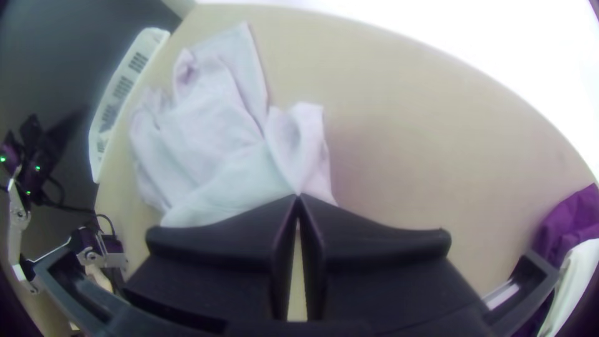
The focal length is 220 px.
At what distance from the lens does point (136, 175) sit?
1.019 feet

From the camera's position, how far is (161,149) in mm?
301

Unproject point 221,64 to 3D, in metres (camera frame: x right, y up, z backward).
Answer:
(-0.135, 0.135, -0.334)

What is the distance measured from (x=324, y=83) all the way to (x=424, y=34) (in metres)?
0.185

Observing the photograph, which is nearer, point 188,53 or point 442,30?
point 442,30

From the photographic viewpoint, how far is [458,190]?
186 millimetres

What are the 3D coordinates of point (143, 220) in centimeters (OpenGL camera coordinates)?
(-31.9, -15.8, -32.9)

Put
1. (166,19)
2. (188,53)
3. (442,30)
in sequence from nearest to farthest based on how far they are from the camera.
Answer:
(442,30)
(188,53)
(166,19)

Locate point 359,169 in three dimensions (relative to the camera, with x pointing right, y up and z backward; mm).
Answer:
(66, -29, -231)

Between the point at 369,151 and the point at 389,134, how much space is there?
0.101 ft

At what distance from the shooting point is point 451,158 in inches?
7.79

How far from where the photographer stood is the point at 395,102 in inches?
9.35

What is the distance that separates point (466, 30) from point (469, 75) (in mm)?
114

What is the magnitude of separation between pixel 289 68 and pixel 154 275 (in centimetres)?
30.3

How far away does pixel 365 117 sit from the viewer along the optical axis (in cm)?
24.5

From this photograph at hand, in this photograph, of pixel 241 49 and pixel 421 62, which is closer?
pixel 421 62

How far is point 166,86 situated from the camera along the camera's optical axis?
40.7 centimetres

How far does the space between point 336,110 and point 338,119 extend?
0.47 inches

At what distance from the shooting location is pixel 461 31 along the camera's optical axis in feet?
0.800

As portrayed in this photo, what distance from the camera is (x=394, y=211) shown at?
205 mm

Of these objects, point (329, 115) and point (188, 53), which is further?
point (188, 53)

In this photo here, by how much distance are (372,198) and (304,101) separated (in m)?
0.148

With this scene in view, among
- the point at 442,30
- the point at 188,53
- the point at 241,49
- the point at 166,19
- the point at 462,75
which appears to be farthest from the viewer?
the point at 166,19
